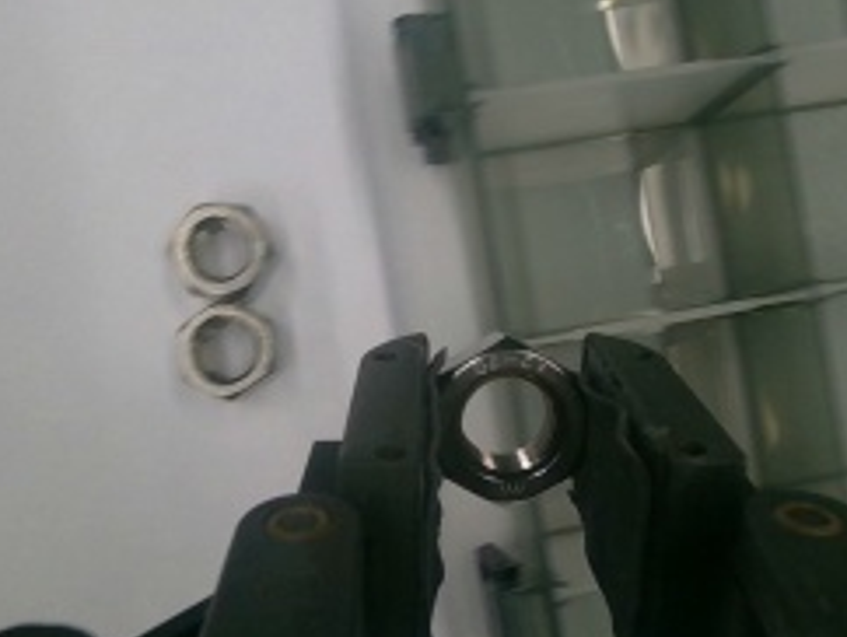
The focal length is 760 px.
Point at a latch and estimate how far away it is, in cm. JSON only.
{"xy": [432, 61], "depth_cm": 15.4}
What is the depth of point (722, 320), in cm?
19.3
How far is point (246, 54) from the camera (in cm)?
18.5
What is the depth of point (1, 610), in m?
0.179
